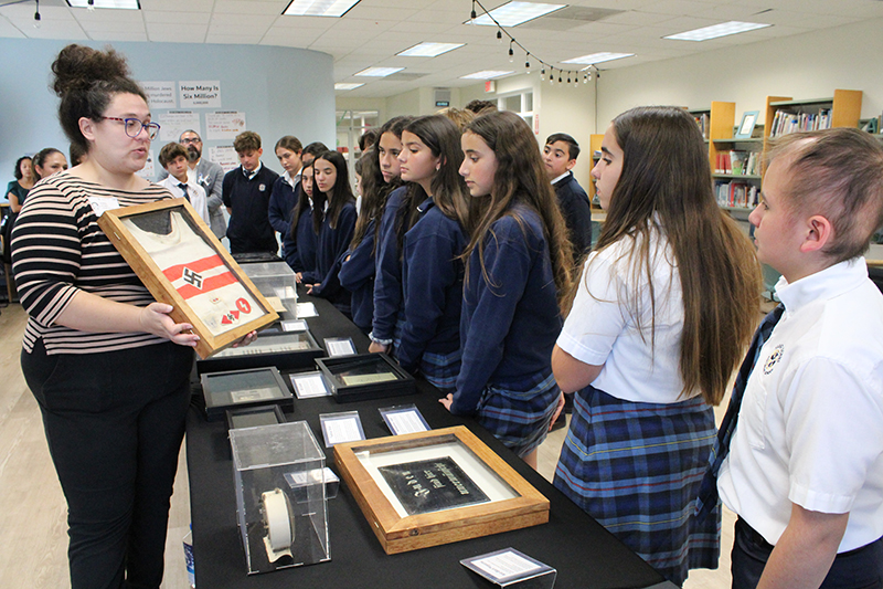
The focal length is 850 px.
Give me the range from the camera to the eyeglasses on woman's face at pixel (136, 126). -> Approximately 198.7 centimetres
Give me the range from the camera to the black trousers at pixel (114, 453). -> Approximately 200.5 centimetres
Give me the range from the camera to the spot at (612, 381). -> Approximately 179.5 centimetres
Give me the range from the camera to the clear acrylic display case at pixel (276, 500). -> Approximately 154.2 centimetres
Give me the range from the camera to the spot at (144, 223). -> Approximately 195.2 centimetres
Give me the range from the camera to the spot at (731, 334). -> Approximately 178.9 centimetres
